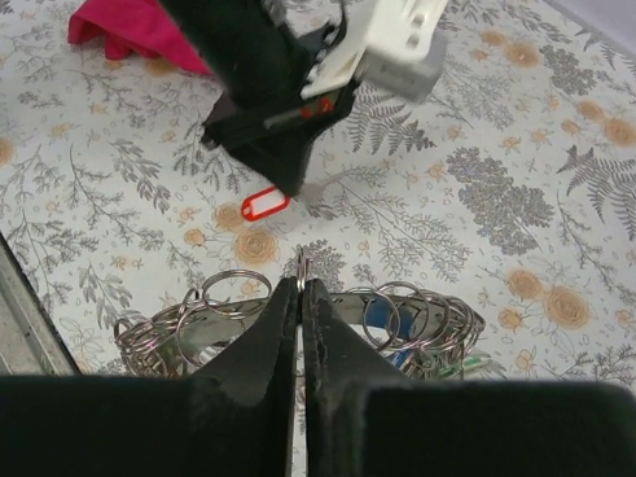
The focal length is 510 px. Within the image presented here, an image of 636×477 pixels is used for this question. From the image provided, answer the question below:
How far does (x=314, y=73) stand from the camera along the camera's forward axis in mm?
296

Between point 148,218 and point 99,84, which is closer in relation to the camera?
point 148,218

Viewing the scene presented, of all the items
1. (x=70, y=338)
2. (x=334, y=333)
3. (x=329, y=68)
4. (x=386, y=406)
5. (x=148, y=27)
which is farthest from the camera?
(x=148, y=27)

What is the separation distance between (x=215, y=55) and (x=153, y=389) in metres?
0.28

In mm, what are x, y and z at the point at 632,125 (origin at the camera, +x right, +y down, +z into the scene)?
(357, -129, 575)

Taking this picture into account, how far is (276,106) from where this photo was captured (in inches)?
11.88

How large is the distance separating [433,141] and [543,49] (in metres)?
0.22

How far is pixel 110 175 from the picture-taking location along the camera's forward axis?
0.50 m

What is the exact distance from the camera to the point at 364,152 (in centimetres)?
53.2

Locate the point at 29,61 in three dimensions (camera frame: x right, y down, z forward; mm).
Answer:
(-332, -204, 564)

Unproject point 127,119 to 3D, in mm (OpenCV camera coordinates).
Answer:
(-204, -127, 534)

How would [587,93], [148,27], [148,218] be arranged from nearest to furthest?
1. [148,218]
2. [148,27]
3. [587,93]

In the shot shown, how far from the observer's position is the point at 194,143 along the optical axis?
0.52 metres

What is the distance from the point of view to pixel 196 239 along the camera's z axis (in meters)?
0.47

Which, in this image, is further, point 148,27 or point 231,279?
point 148,27

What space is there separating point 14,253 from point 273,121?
0.993ft

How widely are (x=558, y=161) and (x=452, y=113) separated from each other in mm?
123

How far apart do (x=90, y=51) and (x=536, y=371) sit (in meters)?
0.58

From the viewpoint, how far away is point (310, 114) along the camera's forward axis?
29.9 centimetres

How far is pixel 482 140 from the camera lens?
550mm

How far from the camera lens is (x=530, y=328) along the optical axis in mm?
453

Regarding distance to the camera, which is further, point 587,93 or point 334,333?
point 587,93

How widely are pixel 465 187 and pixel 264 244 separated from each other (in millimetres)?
213
